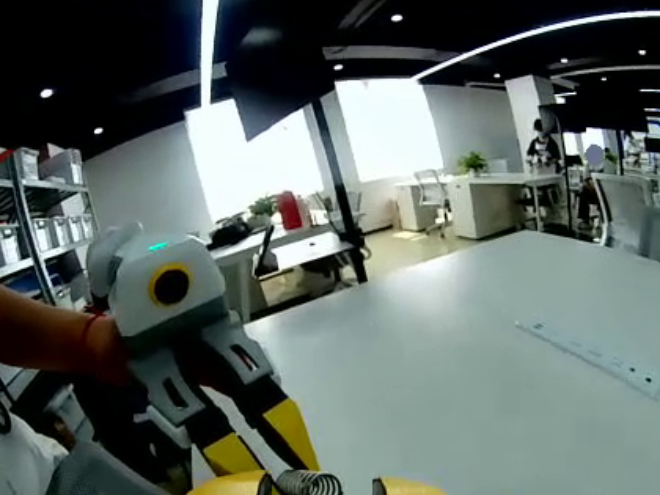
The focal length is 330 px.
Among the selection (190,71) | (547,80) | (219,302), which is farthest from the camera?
(547,80)

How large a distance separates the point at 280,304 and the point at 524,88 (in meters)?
5.452

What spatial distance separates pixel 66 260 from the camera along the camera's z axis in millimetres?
2201

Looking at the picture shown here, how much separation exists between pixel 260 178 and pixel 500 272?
3832 mm

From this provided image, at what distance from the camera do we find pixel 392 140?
4835mm

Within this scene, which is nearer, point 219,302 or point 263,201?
point 219,302

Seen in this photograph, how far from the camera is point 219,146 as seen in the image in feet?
13.185

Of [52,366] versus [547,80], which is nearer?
[52,366]

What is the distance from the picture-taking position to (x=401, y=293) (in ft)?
2.535

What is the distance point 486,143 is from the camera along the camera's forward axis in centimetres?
527.6

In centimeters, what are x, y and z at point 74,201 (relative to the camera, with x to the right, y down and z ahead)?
(-246.1, -60.1, 257.5)

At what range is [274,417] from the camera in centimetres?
16.0

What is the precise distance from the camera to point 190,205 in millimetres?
3989

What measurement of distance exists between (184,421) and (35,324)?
202mm

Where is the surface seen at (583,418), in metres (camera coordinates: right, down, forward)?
(0.311, 0.180, 0.274)

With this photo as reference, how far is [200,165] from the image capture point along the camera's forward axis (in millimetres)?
3974

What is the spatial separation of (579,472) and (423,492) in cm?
29.8
